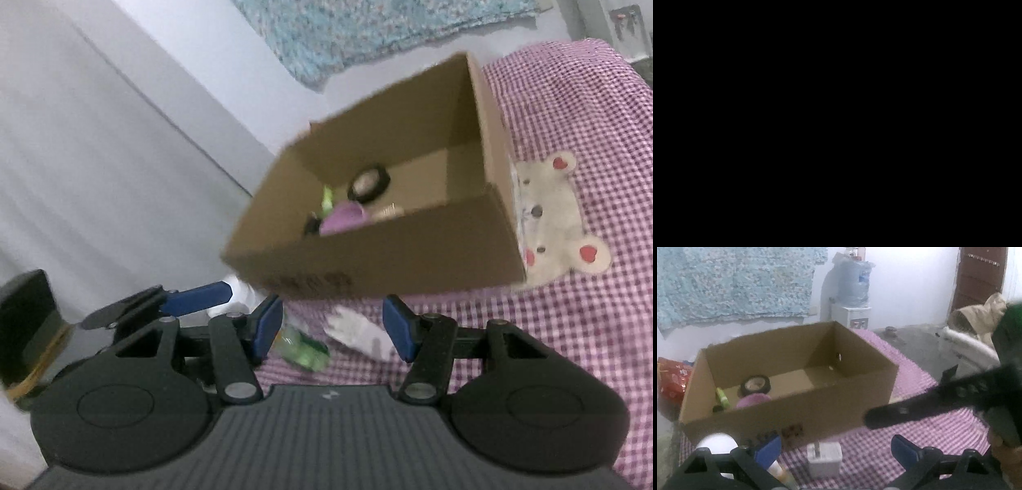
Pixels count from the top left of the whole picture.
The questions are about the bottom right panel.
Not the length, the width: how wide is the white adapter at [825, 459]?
0.045 m
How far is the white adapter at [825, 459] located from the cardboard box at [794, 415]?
0.071 m
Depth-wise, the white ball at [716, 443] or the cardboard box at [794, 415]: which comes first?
the white ball
